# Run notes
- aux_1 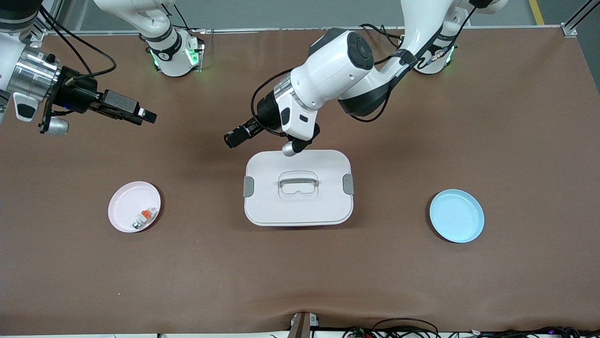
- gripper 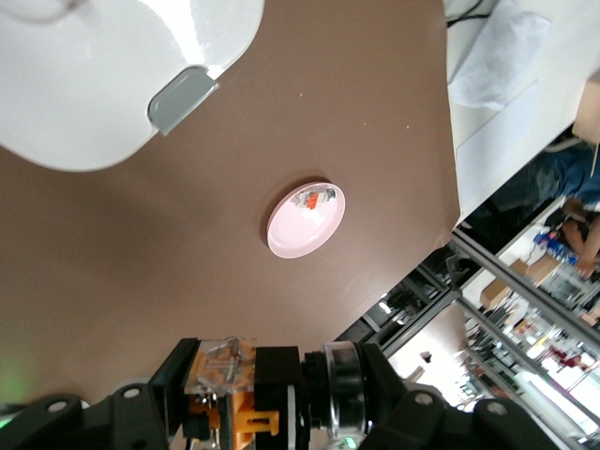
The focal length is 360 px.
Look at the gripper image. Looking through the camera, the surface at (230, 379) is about 5 in away.
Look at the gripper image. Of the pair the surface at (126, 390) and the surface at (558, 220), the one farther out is the surface at (558, 220).
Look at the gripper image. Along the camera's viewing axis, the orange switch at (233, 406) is 5 in out.
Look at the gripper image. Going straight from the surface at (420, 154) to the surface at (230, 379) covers 31 in.
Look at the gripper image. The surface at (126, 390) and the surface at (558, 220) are 92 in apart.
